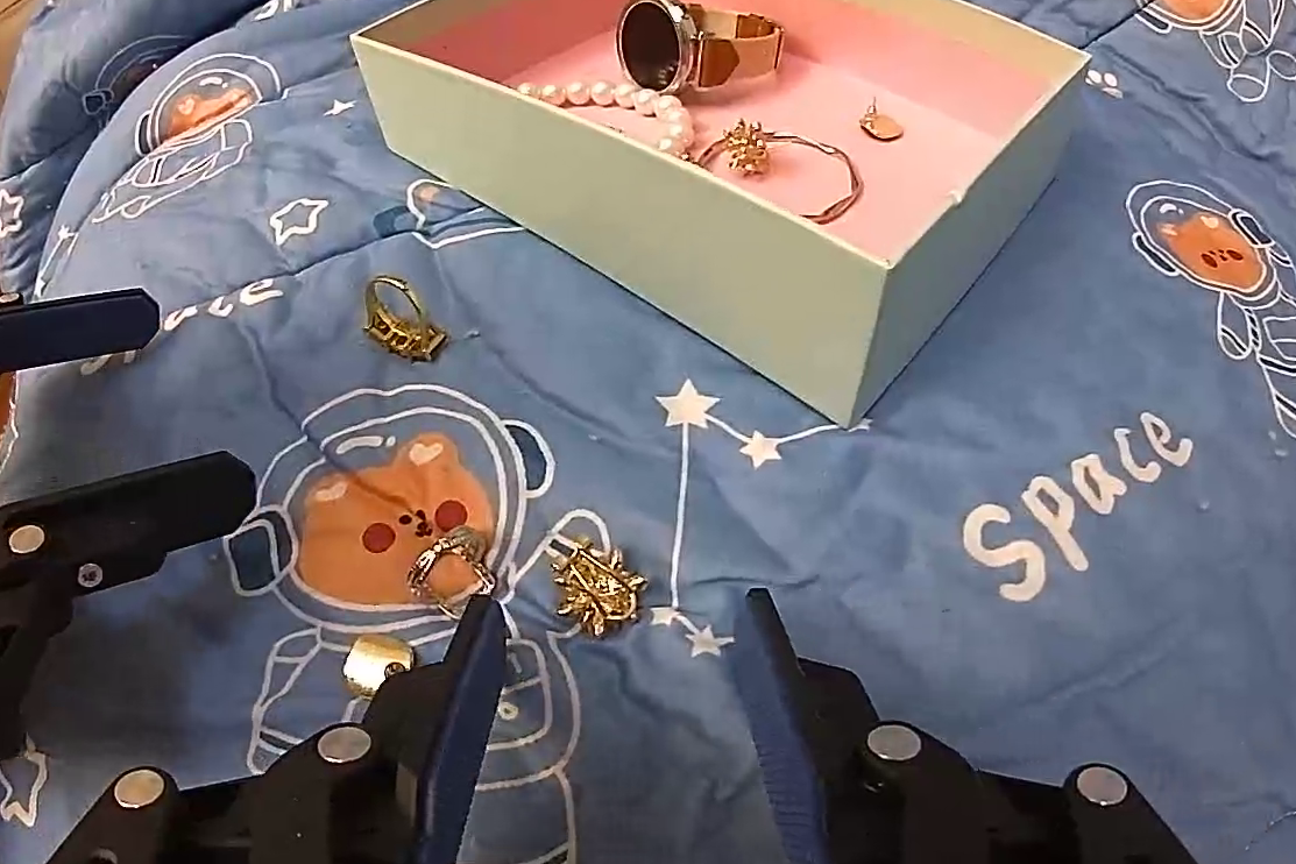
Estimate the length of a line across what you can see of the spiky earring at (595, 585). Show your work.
True size ≈ 1.7 cm
Opposite edges: (560, 591), (644, 579)
Size in the image = sqrt((644 - 560)^2 + (591 - 579)^2) = 85 px
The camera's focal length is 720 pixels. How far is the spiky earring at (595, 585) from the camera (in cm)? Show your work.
Distance = focal length * true size / size in the image = 720 * 1.7 / 85 = 14.4 cm
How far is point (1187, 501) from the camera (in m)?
0.130
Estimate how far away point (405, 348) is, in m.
0.177
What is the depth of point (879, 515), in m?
0.141
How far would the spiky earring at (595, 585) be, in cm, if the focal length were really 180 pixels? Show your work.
Distance = focal length * true size / size in the image = 180 * 1.7 / 85 = 3.6 cm
